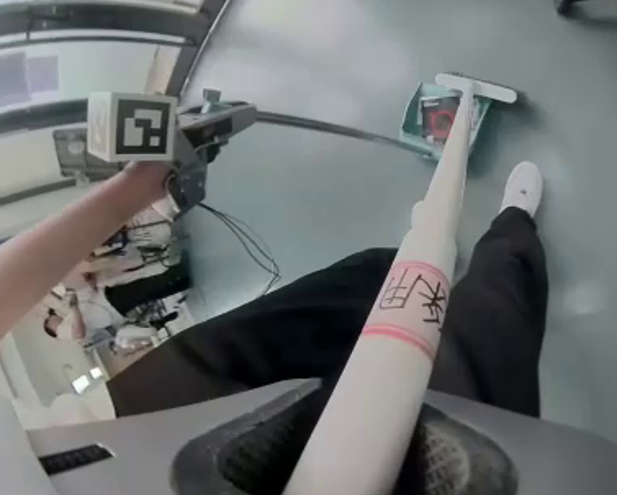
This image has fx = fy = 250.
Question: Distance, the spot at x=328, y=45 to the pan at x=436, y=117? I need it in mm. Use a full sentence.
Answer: Measured point to point, the spot at x=328, y=45 and the pan at x=436, y=117 are 608 mm apart.

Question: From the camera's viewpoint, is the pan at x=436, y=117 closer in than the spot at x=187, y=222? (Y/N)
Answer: Y

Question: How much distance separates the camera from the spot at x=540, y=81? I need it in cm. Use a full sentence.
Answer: The spot at x=540, y=81 sits 45.4 cm from the camera.

